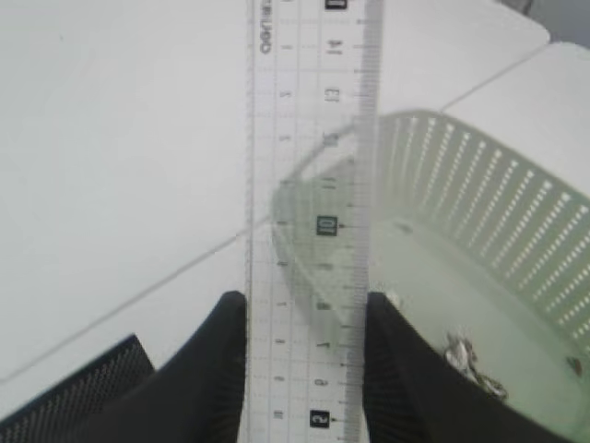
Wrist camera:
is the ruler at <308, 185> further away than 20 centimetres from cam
No

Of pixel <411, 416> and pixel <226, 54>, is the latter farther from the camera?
Yes

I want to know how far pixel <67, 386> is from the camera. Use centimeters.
17.7 centimetres

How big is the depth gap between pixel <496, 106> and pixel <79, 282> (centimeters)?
13.1 centimetres

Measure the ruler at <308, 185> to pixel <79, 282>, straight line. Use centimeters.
26.9 centimetres

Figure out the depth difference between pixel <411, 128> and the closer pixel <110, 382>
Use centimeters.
11.9 centimetres

